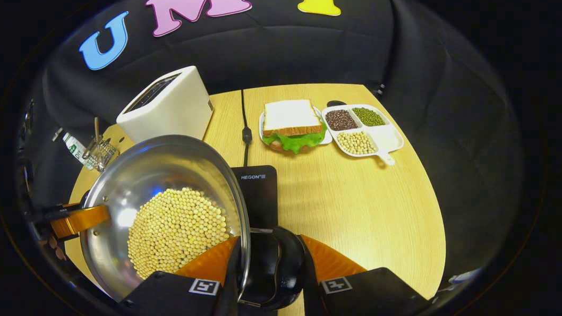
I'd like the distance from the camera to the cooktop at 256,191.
21.4 centimeters
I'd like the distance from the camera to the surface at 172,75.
29.1 centimeters
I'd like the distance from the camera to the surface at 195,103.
32.6 centimeters
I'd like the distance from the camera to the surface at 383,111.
36.7 centimeters
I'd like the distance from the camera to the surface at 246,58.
51.4 centimeters
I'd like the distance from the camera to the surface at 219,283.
5.7 centimeters
